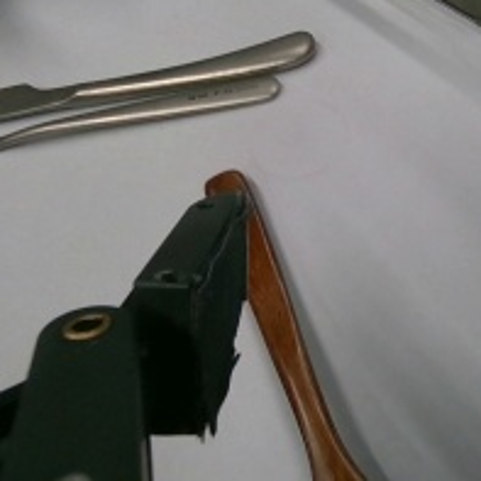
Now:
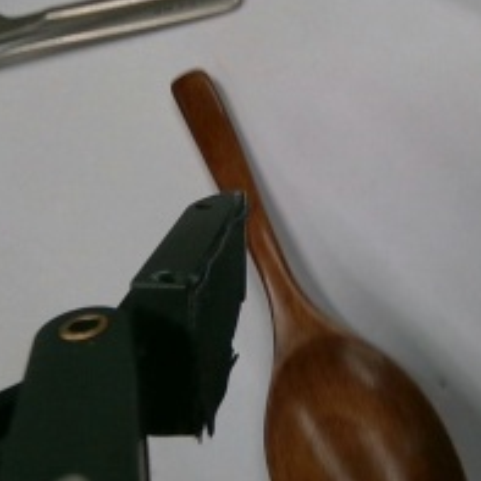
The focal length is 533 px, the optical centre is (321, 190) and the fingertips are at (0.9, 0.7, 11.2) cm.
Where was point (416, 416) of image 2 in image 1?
out of view
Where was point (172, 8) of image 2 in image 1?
[207, 93]
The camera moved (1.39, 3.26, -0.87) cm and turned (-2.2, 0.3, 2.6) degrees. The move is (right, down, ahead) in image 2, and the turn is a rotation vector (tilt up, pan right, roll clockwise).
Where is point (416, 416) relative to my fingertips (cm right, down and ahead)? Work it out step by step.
Same point in image 1: out of view, so can't triangulate
Depth by eye ≈ 9.7 cm
Right of the camera = (x − centre x) × depth ÷ focal length = (416 − 321) × 9.7 ÷ 533 = 1.7 cm
Down from the camera = (y − centre y) × depth ÷ focal length = (416 − 190) × 9.7 ÷ 533 = 4.1 cm
From the fingertips = (right, down, depth) − fingertips = (1.7, 4.1, 9.7) − (0.9, 0.7, 11.2) = (0.8, 3.4, -1.5) cm
Would the fingertips close on that exact spot? no
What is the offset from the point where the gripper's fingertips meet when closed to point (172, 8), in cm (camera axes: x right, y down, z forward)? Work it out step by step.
Same point in image 1: (207, 93)
Lens distortion: small
With the camera's turn undone = (207, 93) rotated by (2.2, -0.3, -2.6) degrees = (198, 77)
Parallax in y = 77 − 8 = 69 px
Pixels from centre = 77 − 190 = -113 px
Depth = (focal length × move down − pixels from centre × move ahead) ÷ parallax = (533 × 3.26 − (-113) × (-0.87)) ÷ 69 = (1737.58 − 98.31) ÷ 69 = 1639.27 ÷ 69 = 23.8 cm
Right of the camera = (x − centre x) × depth ÷ focal length = (172 − 321) × 23.8 ÷ 533 = -6.7 cm
Down from the camera = (y − centre y) × depth ÷ focal length = (8 − 190) × 23.8 ÷ 533 = -8.1 cm
From the fingertips = (right, down, depth) − fingertips = (-6.7, -8.1, 23.8) − (0.9, 0.7, 11.2) = (-7.6, -8.8, 12.6) cm
Would the fingertips close on that exact spot? no
